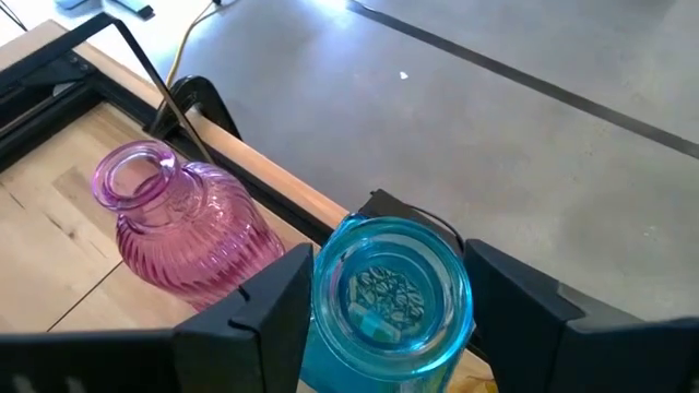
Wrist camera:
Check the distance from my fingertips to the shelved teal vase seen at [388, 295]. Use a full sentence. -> The shelved teal vase seen at [388, 295] lies roughly 12 millimetres from the fingertips.
